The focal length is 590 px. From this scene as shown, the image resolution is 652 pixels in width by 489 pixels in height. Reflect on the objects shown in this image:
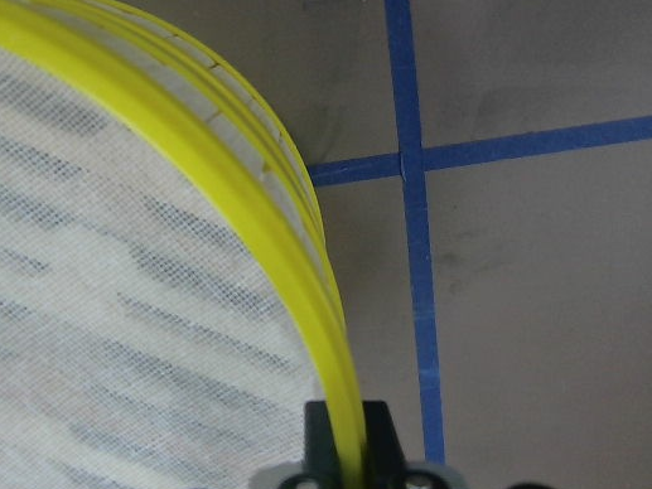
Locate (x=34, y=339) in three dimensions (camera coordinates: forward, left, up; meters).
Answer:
(0.170, 0.086, -0.028)

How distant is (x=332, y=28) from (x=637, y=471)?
0.269 metres

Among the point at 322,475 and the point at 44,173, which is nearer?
the point at 322,475

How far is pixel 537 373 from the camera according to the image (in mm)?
286

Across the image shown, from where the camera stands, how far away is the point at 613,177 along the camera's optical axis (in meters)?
0.255

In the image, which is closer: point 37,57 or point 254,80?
point 37,57

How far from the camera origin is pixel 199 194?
148 millimetres

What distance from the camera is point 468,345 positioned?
10.97 inches

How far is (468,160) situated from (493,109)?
0.023m

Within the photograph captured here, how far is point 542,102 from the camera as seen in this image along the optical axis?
0.794ft

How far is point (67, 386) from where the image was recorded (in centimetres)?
17.5

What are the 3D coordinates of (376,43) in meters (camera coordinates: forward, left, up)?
(0.229, -0.020, 0.079)

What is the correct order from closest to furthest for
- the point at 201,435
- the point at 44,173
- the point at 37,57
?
the point at 37,57 → the point at 44,173 → the point at 201,435

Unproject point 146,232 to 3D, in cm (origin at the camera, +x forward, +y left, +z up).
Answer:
(15.6, 4.8, 0.3)

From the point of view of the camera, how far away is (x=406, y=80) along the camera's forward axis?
23.5 cm

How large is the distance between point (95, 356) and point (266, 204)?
8.6cm

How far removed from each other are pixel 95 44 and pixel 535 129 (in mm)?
188

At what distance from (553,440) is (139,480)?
0.687 feet

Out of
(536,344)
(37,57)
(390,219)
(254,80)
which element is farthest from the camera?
(536,344)

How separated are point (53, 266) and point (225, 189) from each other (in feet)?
0.246

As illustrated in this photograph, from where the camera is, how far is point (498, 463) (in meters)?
0.303

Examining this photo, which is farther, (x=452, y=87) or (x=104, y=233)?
(x=452, y=87)

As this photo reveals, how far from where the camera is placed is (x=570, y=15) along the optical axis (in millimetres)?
231
